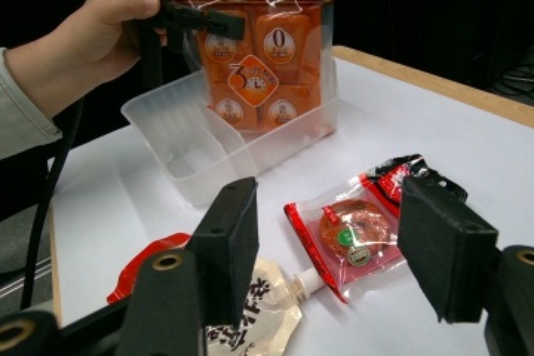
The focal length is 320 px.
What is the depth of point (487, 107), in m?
0.433
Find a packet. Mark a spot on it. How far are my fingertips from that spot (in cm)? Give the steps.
Where the fingertips would meet: pixel (327, 196), depth ≈ 11.2 cm
Packet: pixel (269, 70), depth ≈ 37.4 cm
Forward = object depth - fingertip depth = 37.4 - 11.2 = 26.2 cm
Right of the fingertips ≈ -4.7 cm
Down from the fingertips ≈ -13.1 cm
Distance = √(forward² + right² + down²) = √(26.2² + (-4.7)² + (-13.1)²) = 29.7 cm
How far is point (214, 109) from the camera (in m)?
0.413
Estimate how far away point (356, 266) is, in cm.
26.0
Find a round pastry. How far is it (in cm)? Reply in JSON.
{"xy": [353, 223], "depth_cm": 28.1}
